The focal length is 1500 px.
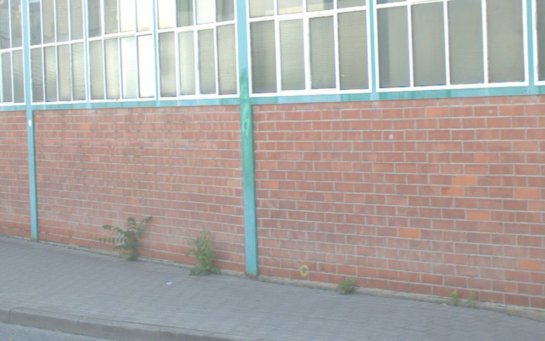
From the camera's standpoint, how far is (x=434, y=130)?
36.7 ft

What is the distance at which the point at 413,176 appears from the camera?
11409 millimetres

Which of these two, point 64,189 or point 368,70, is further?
point 64,189

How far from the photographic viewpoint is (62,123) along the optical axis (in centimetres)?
1674

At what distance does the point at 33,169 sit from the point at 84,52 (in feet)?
6.97

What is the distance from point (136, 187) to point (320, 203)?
3324 mm

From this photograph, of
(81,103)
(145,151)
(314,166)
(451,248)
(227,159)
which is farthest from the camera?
(81,103)

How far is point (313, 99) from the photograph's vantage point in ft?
40.2

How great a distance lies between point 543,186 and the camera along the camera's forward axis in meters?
10.3

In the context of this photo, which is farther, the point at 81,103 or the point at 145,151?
the point at 81,103

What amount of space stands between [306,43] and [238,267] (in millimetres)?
2116

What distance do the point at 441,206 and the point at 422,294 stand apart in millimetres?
716

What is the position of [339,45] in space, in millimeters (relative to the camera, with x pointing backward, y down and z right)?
(-13163, -1088, 586)

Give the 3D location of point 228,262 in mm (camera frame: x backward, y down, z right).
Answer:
(-13523, 821, -397)

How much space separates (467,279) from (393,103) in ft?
4.89

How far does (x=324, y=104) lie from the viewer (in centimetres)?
1221

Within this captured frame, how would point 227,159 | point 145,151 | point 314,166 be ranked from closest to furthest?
point 314,166, point 227,159, point 145,151

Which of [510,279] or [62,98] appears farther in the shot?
[62,98]

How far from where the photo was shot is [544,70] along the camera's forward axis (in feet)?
33.4

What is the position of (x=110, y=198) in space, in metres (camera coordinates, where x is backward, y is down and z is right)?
(-15.71, 0.29, -1.70)

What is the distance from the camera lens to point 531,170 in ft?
34.1

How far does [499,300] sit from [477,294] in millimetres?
208

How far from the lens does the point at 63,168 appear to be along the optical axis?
16.8 metres
